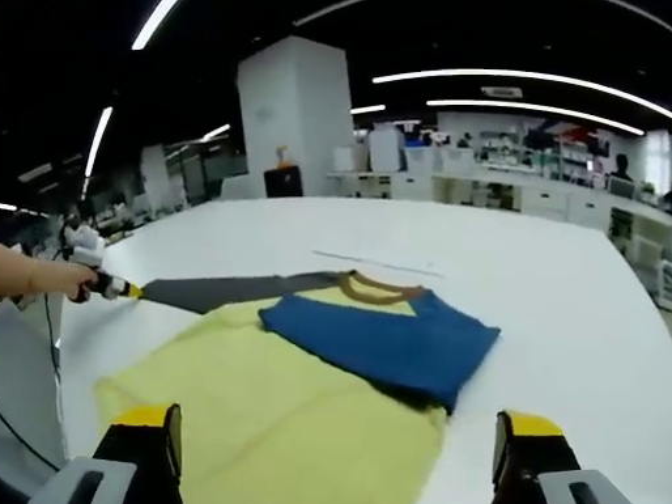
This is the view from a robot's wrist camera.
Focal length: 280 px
Q1. What depth does the camera see the yellow garment at pixel (277, 431) at? Round it.
A1. around 0.20 m

Q2. Say the depth of the spot at (286, 220). Round it.
A2. around 0.96 m

Q3. What's the spatial distance between the spot at (221, 173) and the spot at (130, 327)? Round it.
A3. around 5.71 m

Q4. Tell me the distance from the camera to the brown collar at pixel (375, 287). Round it.
A4. around 0.43 m

Q5. Which object lies further away from the lens, the spot at (130, 327) or the spot at (296, 170)?
A5. the spot at (296, 170)

Q6. In terms of distance from the camera, by what margin does the spot at (256, 170) exceed the spot at (173, 371)? Round it.
A6. around 3.00 m

Q7. Of the spot at (221, 173) and the spot at (344, 125), is the latter farther from the camera? (yes/no)
A7. no

